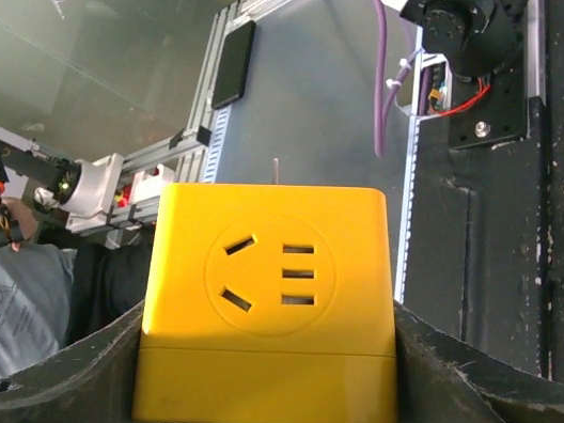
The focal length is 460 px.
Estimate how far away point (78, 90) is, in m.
1.45
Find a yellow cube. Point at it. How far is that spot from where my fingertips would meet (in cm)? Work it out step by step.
Where the fingertips would meet: pixel (270, 293), depth ~ 14.9 cm
Yellow cube: pixel (266, 347), depth ~ 10.0 cm
Ahead = object depth - fingertip depth = 10.0 - 14.9 = -4.9 cm
Right of the fingertips ~ -0.1 cm
Down from the fingertips ~ 0.6 cm
Straight-line distance = sqrt(ahead**2 + right**2 + down**2) = sqrt((-4.9)**2 + (-0.1)**2 + 0.6**2) = 4.9 cm
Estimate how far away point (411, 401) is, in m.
0.10
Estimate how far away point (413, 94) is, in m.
0.52
